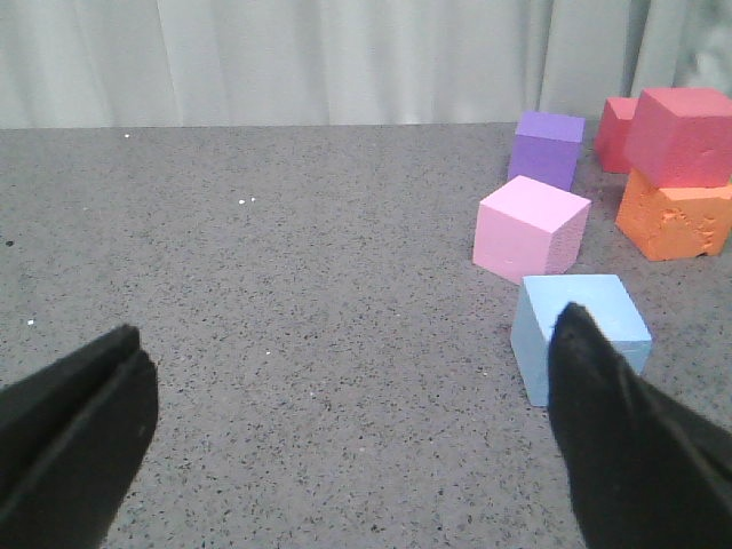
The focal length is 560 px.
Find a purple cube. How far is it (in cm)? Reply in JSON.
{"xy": [547, 142], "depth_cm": 52.5}
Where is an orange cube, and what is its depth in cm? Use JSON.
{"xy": [684, 222], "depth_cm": 44.7}
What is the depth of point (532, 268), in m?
0.426
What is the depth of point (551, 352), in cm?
10.2
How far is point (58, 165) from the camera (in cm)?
62.2
